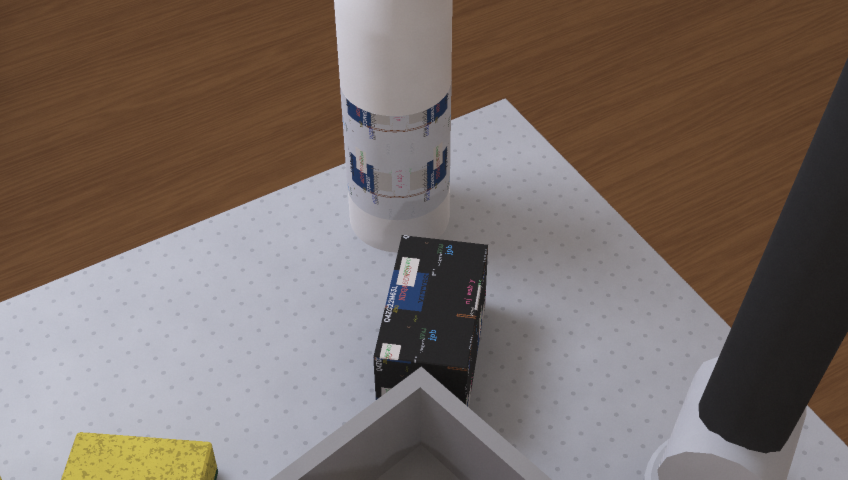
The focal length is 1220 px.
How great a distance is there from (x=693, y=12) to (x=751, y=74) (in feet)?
0.660

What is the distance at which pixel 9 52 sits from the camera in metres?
2.263

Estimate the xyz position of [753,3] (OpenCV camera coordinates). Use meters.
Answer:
(0.636, -0.456, 2.354)

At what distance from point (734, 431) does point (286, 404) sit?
352 mm

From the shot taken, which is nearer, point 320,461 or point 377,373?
point 320,461

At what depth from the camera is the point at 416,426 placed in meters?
0.888

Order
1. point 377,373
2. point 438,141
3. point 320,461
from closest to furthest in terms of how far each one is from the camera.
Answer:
point 320,461 → point 377,373 → point 438,141

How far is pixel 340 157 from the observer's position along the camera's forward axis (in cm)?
206.5

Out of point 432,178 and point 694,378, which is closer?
point 694,378

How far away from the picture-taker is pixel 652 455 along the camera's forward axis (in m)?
0.869

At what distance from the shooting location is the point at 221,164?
2055 mm

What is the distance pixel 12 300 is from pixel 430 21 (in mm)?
424

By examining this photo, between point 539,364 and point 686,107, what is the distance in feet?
4.212

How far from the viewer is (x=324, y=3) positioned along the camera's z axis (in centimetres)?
236.1

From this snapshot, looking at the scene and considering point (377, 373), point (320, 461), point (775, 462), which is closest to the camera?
point (775, 462)

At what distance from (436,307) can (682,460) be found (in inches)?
8.83

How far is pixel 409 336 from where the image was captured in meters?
0.890

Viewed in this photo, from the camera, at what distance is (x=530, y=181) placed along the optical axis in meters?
1.105

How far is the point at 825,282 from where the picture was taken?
25.01 inches

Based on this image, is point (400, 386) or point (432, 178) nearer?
point (400, 386)

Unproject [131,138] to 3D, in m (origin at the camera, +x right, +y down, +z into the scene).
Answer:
(-0.504, -0.175, 2.101)

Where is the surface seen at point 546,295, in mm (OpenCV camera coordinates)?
(102, 46, 1013)

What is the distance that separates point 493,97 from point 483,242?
3.760 ft
